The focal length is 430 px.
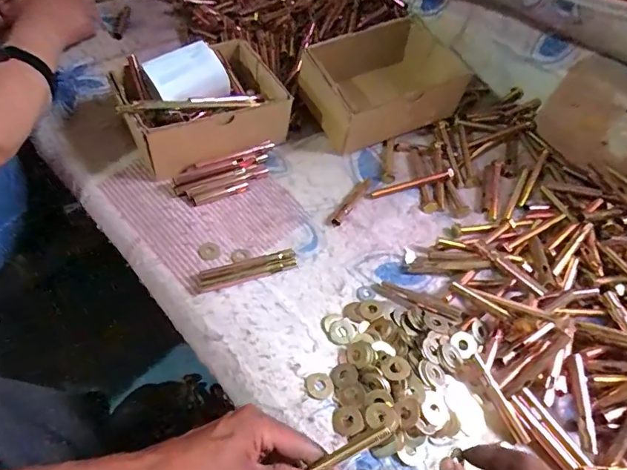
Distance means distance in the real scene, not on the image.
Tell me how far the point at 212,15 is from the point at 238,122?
31.2cm

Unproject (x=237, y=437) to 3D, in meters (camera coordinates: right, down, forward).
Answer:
(-0.053, 0.140, 0.282)

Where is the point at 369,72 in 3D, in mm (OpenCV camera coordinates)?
(80, -235, 647)

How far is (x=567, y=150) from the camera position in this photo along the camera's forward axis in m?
0.617

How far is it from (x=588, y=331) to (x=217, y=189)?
419 millimetres

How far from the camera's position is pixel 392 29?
24.01 inches

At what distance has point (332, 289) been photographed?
1.484 feet

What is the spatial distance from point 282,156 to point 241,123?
0.250 ft

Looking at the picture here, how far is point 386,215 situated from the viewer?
52.3cm

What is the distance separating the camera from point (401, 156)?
0.591 metres

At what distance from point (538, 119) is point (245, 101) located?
1.332ft

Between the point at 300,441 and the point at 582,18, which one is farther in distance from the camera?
the point at 582,18

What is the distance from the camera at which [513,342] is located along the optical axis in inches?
17.15

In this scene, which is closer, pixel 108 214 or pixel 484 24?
pixel 108 214

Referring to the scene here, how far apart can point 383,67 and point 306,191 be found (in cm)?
25.1

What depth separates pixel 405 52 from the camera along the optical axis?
2.090 ft

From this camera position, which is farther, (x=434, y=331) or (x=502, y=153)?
(x=502, y=153)

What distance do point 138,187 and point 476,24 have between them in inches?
22.07

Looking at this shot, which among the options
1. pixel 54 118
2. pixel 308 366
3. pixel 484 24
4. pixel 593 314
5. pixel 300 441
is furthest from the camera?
pixel 484 24

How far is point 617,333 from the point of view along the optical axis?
0.426m

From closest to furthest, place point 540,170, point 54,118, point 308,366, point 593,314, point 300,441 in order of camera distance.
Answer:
point 300,441
point 308,366
point 593,314
point 54,118
point 540,170

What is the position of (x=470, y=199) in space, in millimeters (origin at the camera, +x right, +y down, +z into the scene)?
(197, -43, 559)

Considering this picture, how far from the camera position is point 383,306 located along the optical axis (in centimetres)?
44.5
